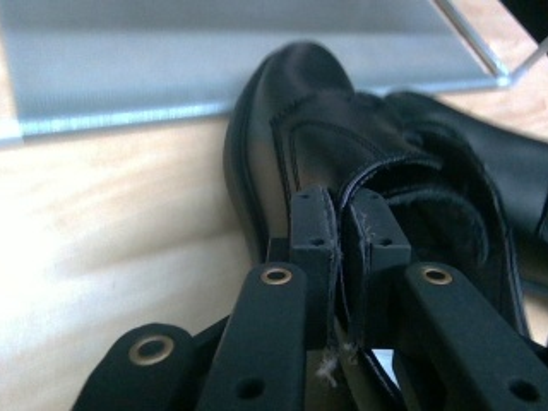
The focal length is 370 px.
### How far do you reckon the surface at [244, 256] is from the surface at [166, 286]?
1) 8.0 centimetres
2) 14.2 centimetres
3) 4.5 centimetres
3)

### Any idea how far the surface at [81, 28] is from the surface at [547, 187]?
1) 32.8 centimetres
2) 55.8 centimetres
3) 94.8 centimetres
1)

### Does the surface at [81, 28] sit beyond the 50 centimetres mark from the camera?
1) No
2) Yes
1)

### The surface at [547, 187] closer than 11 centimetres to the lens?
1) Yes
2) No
2)

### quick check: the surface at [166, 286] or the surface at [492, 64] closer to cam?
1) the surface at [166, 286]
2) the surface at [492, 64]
1)

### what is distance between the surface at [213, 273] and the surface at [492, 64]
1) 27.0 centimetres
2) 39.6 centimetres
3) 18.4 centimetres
2)

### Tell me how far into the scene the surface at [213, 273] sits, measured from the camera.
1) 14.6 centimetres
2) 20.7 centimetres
2)

